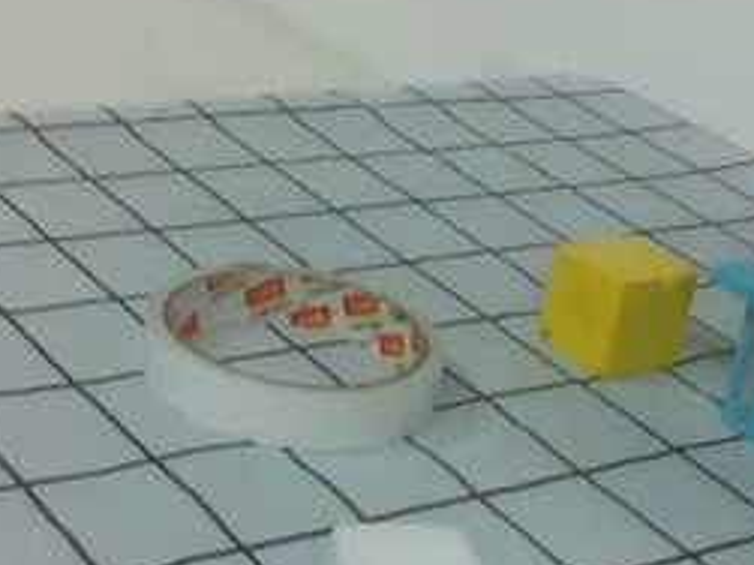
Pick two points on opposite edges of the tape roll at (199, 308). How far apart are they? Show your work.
Physical span ≈ 8.9 cm
Edges: (148, 340), (440, 376)
Apparent span = sqrt((440 - 148)^2 + (376 - 340)^2) = 294 px
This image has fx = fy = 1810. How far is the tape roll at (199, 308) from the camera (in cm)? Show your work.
Depth = focal length * physical span / apparent span = 1810 * 8.9 / 294 = 54.8 cm
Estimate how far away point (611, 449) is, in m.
0.56
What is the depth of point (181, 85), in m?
0.91
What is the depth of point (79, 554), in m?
0.46
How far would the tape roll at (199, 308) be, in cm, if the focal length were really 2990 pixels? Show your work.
Depth = focal length * physical span / apparent span = 2990 * 8.9 / 294 = 90.5 cm
